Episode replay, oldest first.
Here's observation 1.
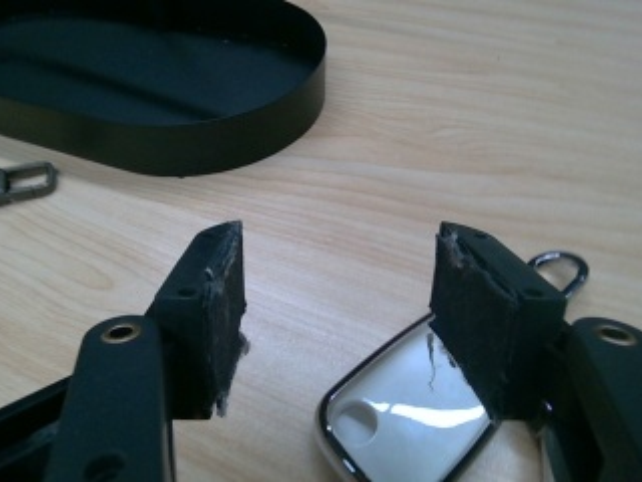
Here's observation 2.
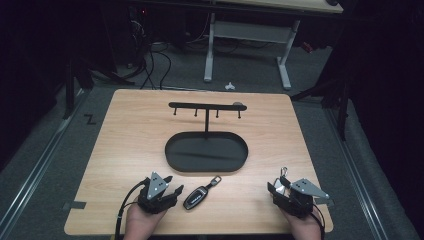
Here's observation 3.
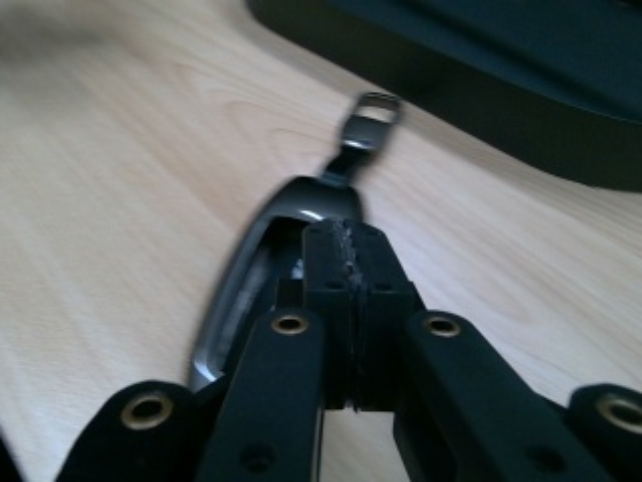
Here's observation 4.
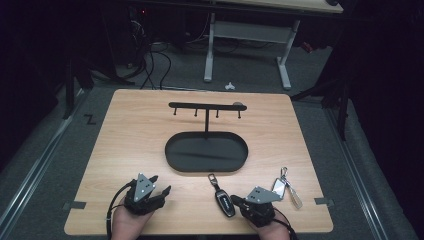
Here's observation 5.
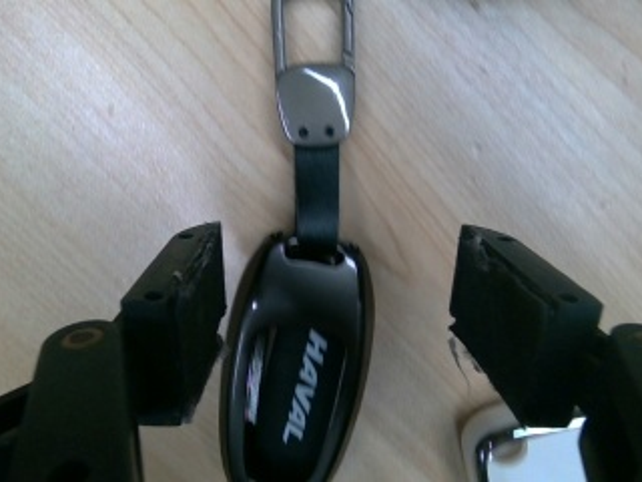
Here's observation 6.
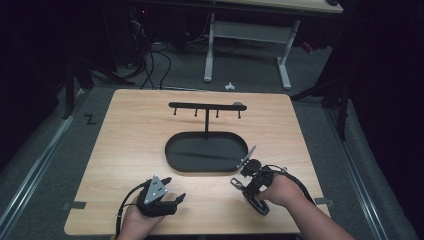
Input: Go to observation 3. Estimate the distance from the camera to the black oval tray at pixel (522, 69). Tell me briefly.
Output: Looks like 21.3 centimeters.
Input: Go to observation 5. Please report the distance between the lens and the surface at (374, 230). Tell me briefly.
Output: About 13.0 centimeters from the camera.
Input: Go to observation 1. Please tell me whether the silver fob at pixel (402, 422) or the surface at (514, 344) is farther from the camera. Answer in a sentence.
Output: My answer is the silver fob at pixel (402, 422).
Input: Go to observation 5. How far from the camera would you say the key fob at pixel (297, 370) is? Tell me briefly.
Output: Estimated at 12.0 centimeters.
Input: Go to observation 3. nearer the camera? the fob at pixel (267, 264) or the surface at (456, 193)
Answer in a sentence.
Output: The fob at pixel (267, 264) is closer.
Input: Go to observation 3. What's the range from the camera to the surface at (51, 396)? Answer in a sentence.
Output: Its depth is about 12.4 centimeters.
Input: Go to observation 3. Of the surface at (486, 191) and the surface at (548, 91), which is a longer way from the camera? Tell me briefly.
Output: the surface at (548, 91)
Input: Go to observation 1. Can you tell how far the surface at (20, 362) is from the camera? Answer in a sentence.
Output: The camera is 15.0 centimeters from the surface at (20, 362).
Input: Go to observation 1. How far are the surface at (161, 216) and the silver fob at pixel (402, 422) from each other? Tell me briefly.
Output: Around 13.7 centimeters, point to point.
